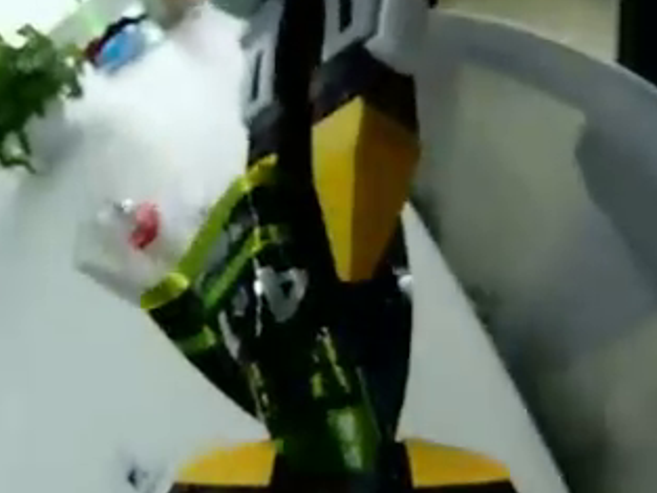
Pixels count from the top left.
Query: Depth estimate for pixel (420,470), please. Measure in inches. No need to be exact.
Result: 3in.
Query: Are the camera and pixel (141,70) separated by more than 21in?
Result: Yep.
Query: What distance is there between pixel (284,305) and pixel (334,229) in inches? No need to be exact.
Result: 1in.
Query: Does pixel (34,322) or pixel (284,305) sit farther from the camera?
Result: Pixel (34,322).
